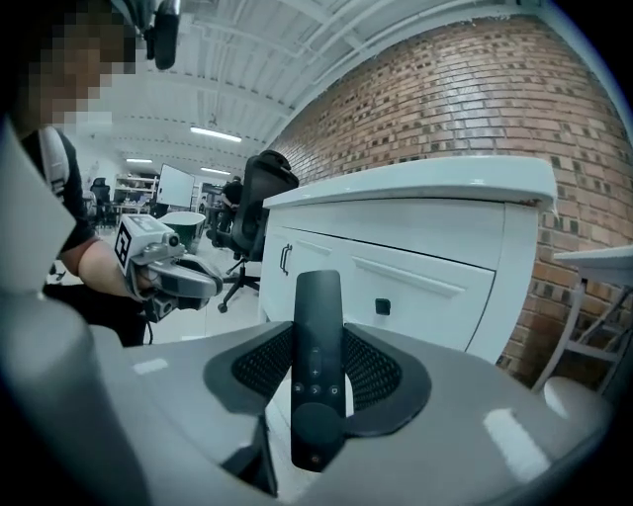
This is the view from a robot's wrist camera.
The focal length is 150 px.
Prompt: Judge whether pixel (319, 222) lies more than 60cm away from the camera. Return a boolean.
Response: false

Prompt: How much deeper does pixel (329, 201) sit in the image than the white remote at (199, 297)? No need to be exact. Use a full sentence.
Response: This image doesn't seem to have a white remote in it.

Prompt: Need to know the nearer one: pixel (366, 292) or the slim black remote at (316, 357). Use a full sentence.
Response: Checking pixel (366, 292) against the slim black remote at (316, 357), the one with less depth is the slim black remote at (316, 357).

